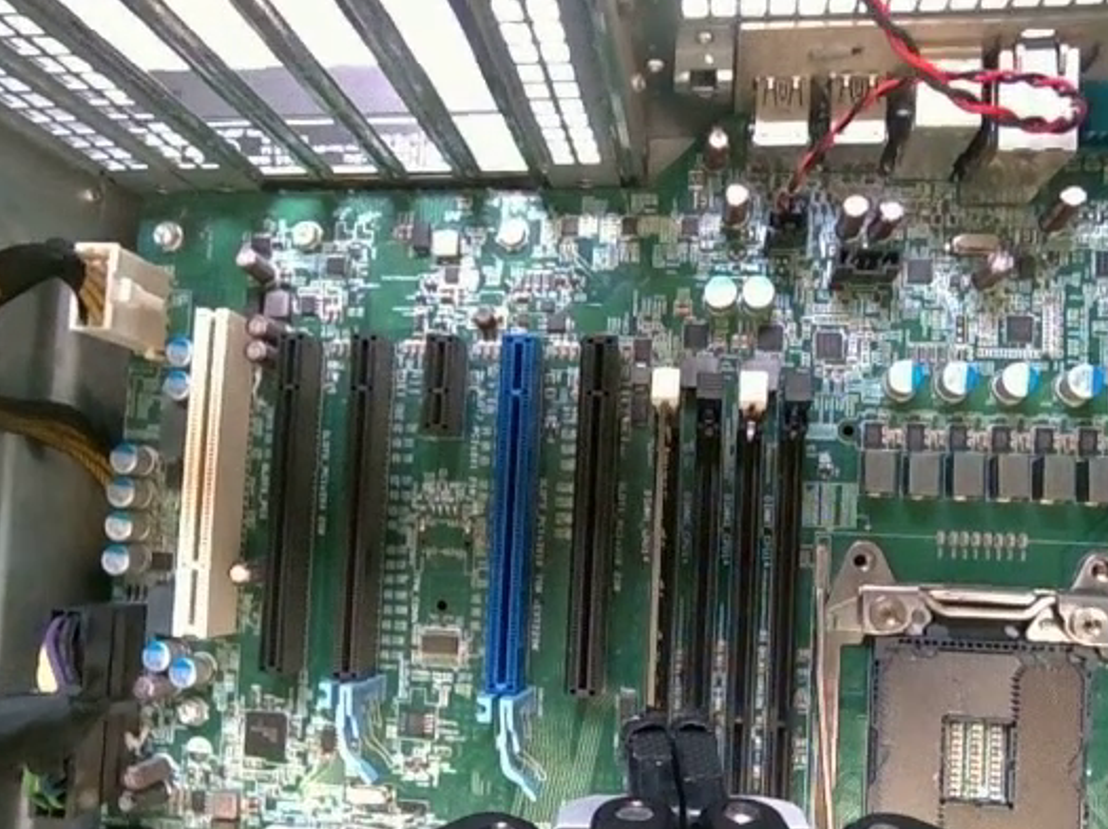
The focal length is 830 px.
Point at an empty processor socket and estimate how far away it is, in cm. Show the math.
Position in the image: (978, 733)
Endpoints: (873, 752), (1084, 759)
Span in pixels = sqrt((1084 - 873)^2 + (759 - 752)^2) = 211 px
Real span: about 4.9 cm
Distance from the camera = focal length * real span / span in pixels = 830 * 4.9 / 211 = 19.3 cm
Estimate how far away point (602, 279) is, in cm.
21.8
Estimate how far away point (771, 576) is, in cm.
20.6
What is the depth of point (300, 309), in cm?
22.7
